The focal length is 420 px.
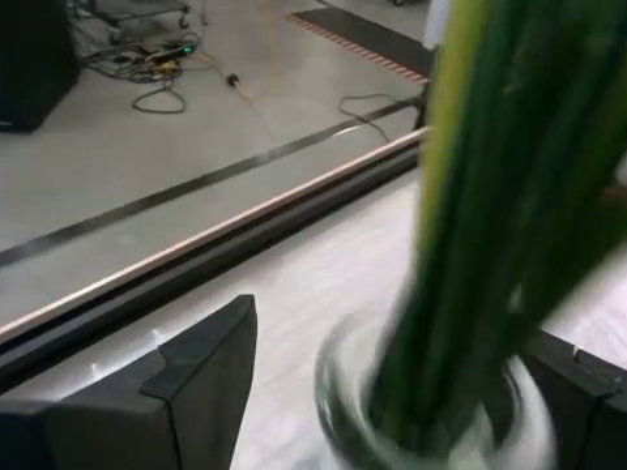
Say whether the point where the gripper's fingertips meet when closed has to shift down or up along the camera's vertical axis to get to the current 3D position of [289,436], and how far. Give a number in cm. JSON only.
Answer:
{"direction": "down", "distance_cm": 7.5}

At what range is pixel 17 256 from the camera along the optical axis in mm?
1376

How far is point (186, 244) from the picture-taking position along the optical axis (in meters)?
0.262

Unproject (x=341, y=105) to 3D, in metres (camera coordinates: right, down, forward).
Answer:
(0.154, -0.718, 2.345)

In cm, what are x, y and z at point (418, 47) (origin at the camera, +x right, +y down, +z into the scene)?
(74.3, -132.8, 299.3)

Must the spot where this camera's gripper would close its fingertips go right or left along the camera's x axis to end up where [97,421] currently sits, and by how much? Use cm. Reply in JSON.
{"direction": "left", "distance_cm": 3.2}

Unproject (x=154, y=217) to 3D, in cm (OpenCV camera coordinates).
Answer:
(-59.0, -6.5, 157.3)

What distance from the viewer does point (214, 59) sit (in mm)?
2671

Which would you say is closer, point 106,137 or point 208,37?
point 106,137

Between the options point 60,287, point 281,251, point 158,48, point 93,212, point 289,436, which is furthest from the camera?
point 158,48

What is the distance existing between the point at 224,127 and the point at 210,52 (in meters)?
0.944

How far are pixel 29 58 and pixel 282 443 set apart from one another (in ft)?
7.659

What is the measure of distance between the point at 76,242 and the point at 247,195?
25.15 inches

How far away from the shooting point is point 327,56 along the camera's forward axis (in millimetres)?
2821

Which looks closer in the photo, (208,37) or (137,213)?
(137,213)

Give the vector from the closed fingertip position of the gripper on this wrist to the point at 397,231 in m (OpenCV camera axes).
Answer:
(0.051, -0.023, 0.200)

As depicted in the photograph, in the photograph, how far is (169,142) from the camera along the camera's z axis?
194.5 centimetres

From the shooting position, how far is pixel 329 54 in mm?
2860

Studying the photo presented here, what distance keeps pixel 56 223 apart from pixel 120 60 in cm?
148.3

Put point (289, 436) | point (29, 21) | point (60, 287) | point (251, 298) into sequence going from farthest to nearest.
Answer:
point (29, 21) → point (60, 287) → point (289, 436) → point (251, 298)

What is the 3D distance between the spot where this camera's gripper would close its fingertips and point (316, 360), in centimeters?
12.5

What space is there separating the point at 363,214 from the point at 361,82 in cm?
244.9

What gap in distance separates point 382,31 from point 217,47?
123.8cm

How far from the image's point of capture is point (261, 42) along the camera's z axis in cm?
291.5

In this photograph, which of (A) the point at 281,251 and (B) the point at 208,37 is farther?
(B) the point at 208,37

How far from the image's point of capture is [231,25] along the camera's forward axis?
310.5 cm

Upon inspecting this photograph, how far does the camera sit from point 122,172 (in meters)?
1.749
